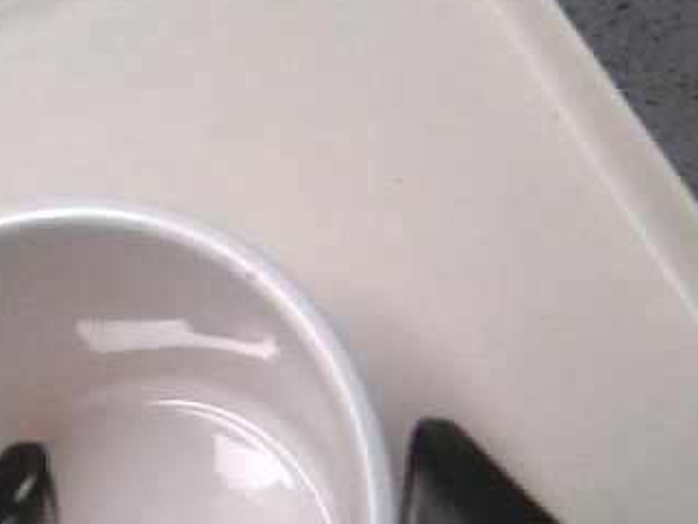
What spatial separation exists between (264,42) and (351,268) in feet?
0.217

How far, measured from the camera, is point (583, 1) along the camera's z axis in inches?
10.80

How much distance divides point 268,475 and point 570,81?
11.4cm

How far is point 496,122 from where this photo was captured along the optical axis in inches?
10.21

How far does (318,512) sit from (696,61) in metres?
0.140

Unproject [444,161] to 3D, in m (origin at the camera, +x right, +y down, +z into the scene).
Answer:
(0.022, -0.024, 0.256)

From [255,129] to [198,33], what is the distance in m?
0.033

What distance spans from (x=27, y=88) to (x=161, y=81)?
36 millimetres

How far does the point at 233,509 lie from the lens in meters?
0.227

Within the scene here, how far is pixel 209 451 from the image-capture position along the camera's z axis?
23.2 cm

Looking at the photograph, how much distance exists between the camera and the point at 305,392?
6.89 inches

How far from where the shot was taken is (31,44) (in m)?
0.275

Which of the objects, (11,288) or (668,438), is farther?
(668,438)

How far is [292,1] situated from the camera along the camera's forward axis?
0.905 ft

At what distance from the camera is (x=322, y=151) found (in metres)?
0.259

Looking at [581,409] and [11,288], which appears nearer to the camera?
[11,288]

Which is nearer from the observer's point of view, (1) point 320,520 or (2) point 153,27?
(1) point 320,520

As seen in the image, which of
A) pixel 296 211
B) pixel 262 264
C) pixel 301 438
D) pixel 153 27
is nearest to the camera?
pixel 262 264

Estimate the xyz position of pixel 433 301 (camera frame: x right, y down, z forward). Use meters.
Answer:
(0.019, 0.009, 0.244)

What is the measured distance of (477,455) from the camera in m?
0.109

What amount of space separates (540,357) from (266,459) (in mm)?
63

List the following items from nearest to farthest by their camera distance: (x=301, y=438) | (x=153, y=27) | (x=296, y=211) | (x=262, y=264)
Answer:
(x=262, y=264) < (x=301, y=438) < (x=296, y=211) < (x=153, y=27)

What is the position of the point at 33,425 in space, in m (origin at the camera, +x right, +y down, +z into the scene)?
(-0.064, 0.033, 0.215)
